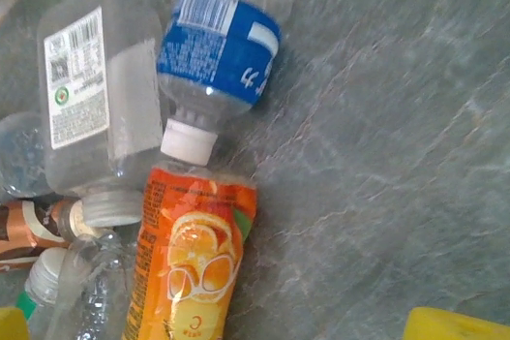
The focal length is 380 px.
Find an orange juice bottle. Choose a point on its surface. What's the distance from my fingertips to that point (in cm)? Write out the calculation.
Where the fingertips would meet: pixel (215, 325), depth: about 9.3 cm
Orange juice bottle: pixel (197, 209), depth: about 18.7 cm
Ahead = object depth - fingertip depth = 18.7 - 9.3 = 9.4 cm
Right of the fingertips: about -0.8 cm
Down from the fingertips: about -2.2 cm
Total distance = sqrt(ahead^2 + right^2 + down^2) = sqrt(9.4^2 + (-0.8)^2 + (-2.2)^2) = 9.7 cm
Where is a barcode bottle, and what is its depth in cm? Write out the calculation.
Pixel: (222, 40)
Opposite edges: (167, 29), (271, 63)
Size in the image = sqrt((271 - 167)^2 + (63 - 29)^2) = 109 px
Real size: about 5.9 cm
Distance = focal length * real size / size in the image = 380 * 5.9 / 109 = 20.6 cm
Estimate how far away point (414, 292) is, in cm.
18.7
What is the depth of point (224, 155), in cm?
25.1
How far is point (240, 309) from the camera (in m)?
0.23
